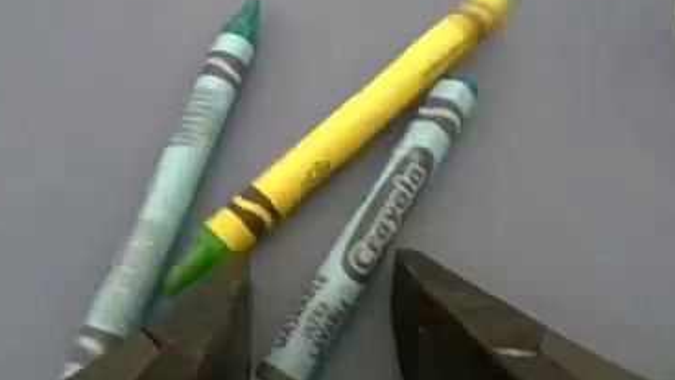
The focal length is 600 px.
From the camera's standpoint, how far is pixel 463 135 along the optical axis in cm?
12.7

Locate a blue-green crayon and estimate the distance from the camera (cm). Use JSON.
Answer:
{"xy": [355, 244], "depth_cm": 11.0}

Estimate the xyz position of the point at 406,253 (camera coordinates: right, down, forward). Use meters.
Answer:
(0.012, 0.011, 0.107)

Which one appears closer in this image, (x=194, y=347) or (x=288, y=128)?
(x=194, y=347)

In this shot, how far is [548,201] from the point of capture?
4.77 inches

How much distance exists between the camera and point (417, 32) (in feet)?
0.451

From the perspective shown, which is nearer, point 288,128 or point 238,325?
point 238,325

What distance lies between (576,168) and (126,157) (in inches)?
3.58

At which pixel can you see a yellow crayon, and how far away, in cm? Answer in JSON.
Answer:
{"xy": [340, 130], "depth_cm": 11.7}

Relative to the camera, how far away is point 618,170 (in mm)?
125

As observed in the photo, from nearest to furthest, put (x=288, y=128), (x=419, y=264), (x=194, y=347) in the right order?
(x=194, y=347)
(x=419, y=264)
(x=288, y=128)

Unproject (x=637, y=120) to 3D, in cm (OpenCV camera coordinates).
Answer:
(6.0, -1.4, 12.9)

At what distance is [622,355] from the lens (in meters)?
0.109

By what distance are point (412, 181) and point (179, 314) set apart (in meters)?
0.055

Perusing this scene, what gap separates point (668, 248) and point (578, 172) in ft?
0.068

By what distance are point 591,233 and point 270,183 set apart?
6.1 cm

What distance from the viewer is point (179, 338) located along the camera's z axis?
0.070 m

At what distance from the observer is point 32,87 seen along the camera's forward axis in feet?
0.421

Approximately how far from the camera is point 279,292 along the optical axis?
112 mm
